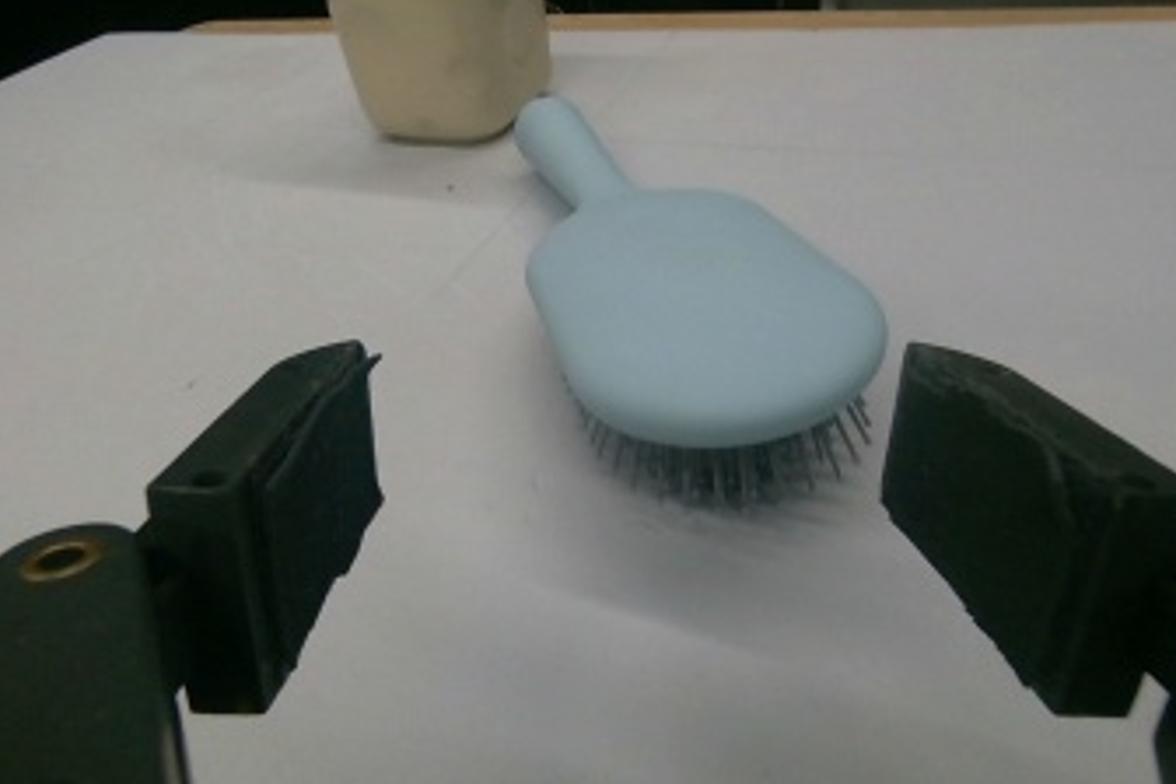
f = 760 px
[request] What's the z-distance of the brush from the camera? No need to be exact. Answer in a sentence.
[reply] Measured from the camera, the brush is 168 mm away.
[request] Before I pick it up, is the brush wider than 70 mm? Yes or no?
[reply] Yes
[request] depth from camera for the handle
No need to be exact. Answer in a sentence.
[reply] In this image, the depth of the handle is roughly 285 mm.
